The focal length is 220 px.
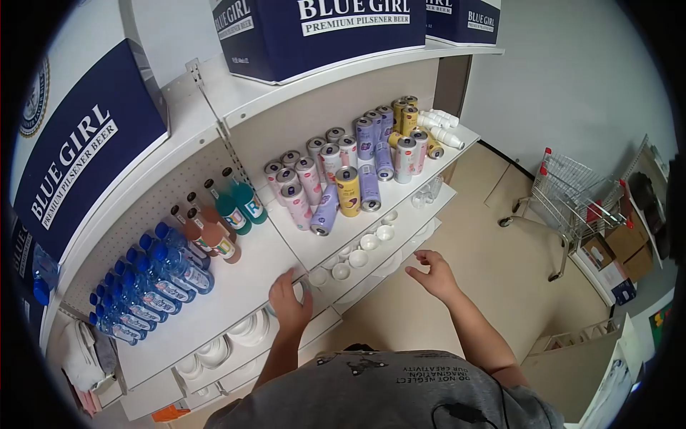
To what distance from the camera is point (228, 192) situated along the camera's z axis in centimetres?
52.3

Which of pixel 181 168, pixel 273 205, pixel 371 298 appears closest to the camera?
pixel 181 168

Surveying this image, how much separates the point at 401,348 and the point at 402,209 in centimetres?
87.3

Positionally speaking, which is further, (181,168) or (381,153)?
(381,153)

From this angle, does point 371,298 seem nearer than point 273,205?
No

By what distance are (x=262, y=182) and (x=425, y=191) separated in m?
0.756

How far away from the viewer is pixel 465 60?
1507 mm

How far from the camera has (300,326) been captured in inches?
15.71

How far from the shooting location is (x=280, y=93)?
21.5 cm

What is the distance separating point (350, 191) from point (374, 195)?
0.087 metres

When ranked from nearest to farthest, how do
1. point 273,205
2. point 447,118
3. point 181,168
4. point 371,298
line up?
1. point 181,168
2. point 273,205
3. point 447,118
4. point 371,298

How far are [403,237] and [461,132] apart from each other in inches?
24.74

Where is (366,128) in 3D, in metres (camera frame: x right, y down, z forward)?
(0.058, -0.256, 0.658)

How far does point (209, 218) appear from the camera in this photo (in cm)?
50.5

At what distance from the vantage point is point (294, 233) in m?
0.595

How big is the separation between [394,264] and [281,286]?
936 mm

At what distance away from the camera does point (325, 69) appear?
23.0cm

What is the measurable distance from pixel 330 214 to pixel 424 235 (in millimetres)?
978

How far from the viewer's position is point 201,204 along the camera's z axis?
0.481 metres

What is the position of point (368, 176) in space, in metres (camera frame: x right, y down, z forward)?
(0.060, -0.099, 0.639)

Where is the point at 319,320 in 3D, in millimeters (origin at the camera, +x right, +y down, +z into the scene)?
(-154, 594, 1082)

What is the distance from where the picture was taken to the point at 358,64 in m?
0.255
